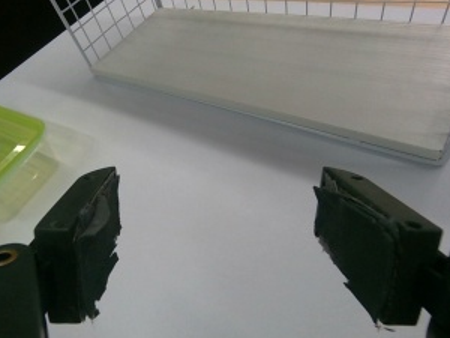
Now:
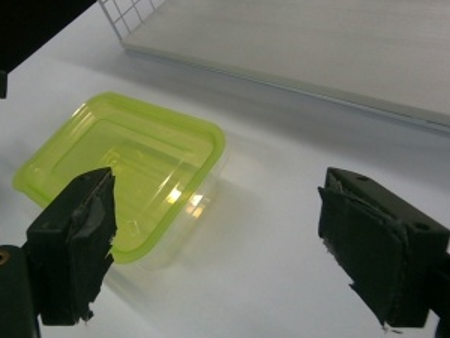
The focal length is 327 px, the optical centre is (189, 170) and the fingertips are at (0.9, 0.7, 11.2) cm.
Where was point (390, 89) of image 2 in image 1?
[329, 113]
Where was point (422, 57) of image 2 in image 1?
[355, 86]
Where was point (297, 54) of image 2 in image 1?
[251, 82]
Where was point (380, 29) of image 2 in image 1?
[321, 61]
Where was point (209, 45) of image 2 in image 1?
[173, 73]
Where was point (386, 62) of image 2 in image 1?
[326, 90]
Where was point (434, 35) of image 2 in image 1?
[364, 67]
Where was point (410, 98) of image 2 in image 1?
[345, 121]
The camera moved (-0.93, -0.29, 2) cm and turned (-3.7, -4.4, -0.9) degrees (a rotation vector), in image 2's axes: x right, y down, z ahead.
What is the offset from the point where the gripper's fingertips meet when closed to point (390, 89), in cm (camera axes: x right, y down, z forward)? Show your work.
Same point in image 1: (329, 113)
Lens distortion: small
Without the rotation = (329, 113) rotated by (3.7, 4.4, 0.9) degrees = (363, 91)
Shift in x = 363 − 390 = -27 px
Pixels from centre = 363 − 189 = 174 px
Depth = (focal length × move right − pixels from centre × move ahead) ÷ shift = (327 × (-0.93) − 174 × 2) ÷ (-27) = (-304.11 − 348) ÷ (-27) = -652.11 ÷ (-27) = 24.2 cm
Right of the camera ≈ 15.0 cm
Down from the camera ≈ -6.1 cm
Offset = (right, down, depth) − fingertips = (15.0, -6.1, 24.2) − (0.9, 0.7, 11.2) = (14.1, -6.8, 13.0) cm
Between the fingers? no
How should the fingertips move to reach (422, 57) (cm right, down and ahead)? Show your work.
Same point in image 1: (355, 86)
Lens distortion: small
Without the rotation = (355, 86) rotated by (3.7, 4.4, 0.9) degrees = (393, 62)
Shift in x = 393 − 422 = -29 px
Pixels from centre = 393 − 189 = 204 px
Depth = (focal length × move right − pixels from centre × move ahead) ÷ shift = (327 × (-0.93) − 204 × 2) ÷ (-29) = (-304.11 − 408) ÷ (-29) = -712.11 ÷ (-29) = 24.6 cm
Right of the camera ≈ 17.7 cm
Down from the camera ≈ -8.6 cm
Offset = (right, down, depth) − fingertips = (17.7, -8.6, 24.6) − (0.9, 0.7, 11.2) = (16.8, -9.3, 13.4) cm
Between the fingers? no
